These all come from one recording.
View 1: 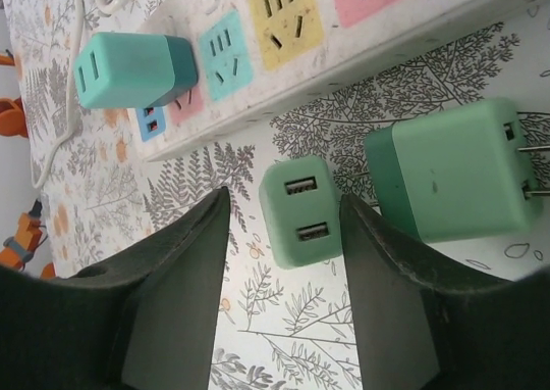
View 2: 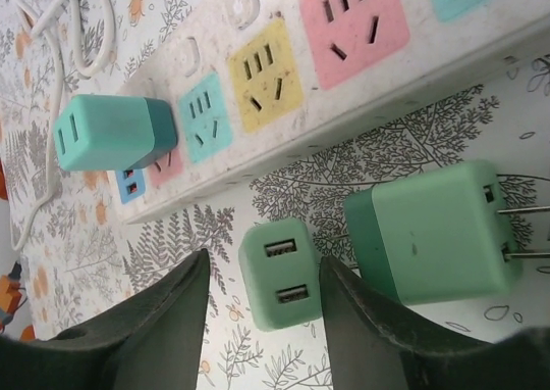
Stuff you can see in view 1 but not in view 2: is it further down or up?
down
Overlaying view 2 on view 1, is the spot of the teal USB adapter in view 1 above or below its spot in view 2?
above
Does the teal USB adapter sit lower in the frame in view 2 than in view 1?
yes
